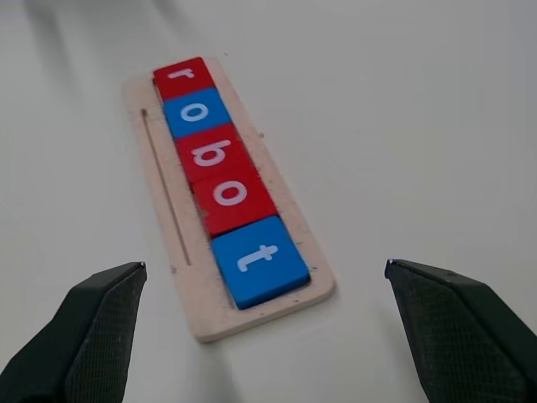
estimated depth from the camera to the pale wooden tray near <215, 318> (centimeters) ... 15.0
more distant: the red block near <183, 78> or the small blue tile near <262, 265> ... red block
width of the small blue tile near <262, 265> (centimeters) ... 3.1
